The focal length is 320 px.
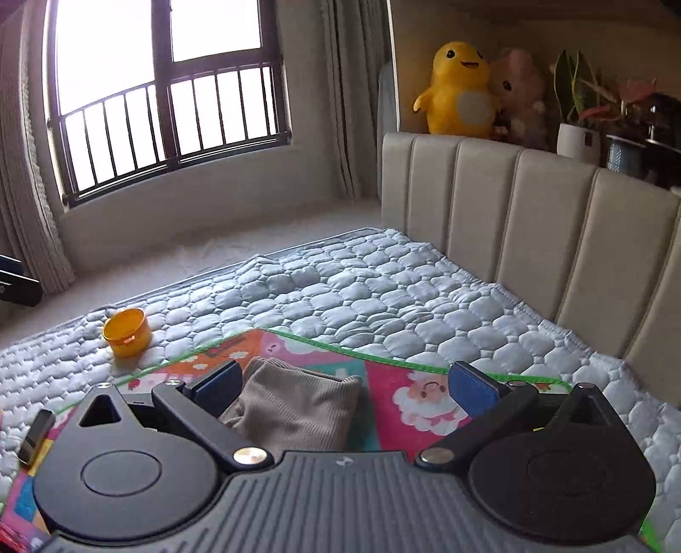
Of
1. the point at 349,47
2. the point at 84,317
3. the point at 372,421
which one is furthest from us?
the point at 349,47

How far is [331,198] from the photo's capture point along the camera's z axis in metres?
1.856

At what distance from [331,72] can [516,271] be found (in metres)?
1.470

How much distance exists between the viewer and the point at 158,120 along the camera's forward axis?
1.313 m

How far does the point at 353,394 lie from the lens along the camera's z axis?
453 mm

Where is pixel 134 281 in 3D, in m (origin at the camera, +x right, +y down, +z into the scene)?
(-0.930, -0.031, 1.189)

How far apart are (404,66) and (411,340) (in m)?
0.923

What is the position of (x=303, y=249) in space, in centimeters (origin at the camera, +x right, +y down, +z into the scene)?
(-12.7, -11.9, 96.6)

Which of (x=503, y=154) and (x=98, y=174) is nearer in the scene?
(x=503, y=154)

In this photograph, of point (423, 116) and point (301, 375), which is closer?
point (301, 375)

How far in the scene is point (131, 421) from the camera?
60mm

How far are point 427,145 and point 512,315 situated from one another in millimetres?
525

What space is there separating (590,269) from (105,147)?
2045 millimetres

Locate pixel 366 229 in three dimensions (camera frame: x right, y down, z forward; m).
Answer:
(0.076, -0.204, 1.089)

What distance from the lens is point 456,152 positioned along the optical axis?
73.0 cm

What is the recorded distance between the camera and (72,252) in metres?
1.281

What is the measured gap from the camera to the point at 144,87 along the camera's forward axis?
118.4 centimetres

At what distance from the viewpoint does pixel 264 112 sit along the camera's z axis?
5.111 feet

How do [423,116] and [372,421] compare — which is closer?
[372,421]

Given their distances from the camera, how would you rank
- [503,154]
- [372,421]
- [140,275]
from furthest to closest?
[140,275]
[503,154]
[372,421]

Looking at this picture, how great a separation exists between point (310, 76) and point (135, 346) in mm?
1610

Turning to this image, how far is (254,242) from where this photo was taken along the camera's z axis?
1.398 meters

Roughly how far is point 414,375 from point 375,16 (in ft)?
6.259
